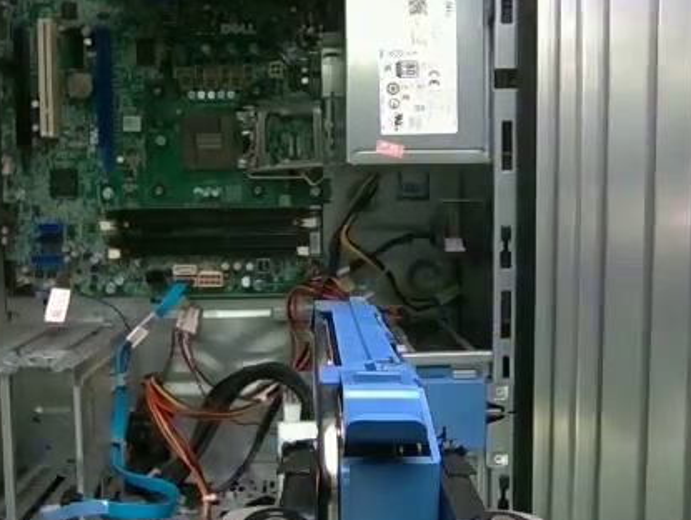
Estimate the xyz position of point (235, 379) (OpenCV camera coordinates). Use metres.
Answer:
(-0.078, 0.084, 0.470)

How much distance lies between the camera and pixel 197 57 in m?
0.48

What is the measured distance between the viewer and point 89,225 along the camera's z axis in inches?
19.21

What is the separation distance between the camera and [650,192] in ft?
1.75

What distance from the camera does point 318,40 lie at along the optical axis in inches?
19.11

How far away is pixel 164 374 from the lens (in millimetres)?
506

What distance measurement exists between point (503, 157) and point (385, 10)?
4.02 inches

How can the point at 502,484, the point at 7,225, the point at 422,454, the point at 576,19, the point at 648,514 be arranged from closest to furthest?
the point at 422,454
the point at 502,484
the point at 7,225
the point at 576,19
the point at 648,514

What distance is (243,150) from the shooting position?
491 millimetres

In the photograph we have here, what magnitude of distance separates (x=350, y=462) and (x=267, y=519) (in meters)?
0.03

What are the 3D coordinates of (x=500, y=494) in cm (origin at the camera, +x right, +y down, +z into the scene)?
(8.6, 13.1, 37.6)

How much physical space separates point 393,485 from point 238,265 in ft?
1.21

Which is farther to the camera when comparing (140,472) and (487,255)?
(140,472)

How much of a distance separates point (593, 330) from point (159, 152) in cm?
37.1

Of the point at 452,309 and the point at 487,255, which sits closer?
the point at 487,255

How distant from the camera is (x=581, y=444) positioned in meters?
0.55

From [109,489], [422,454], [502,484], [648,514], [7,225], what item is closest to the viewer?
[422,454]

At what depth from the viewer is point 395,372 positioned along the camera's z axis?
0.551 ft

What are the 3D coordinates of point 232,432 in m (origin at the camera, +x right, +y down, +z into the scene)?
(-0.090, 0.136, 0.522)

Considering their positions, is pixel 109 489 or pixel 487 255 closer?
pixel 487 255

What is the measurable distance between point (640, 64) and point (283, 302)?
0.34 metres

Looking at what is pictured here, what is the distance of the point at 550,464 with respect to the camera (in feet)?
1.81

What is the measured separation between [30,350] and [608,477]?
1.496ft
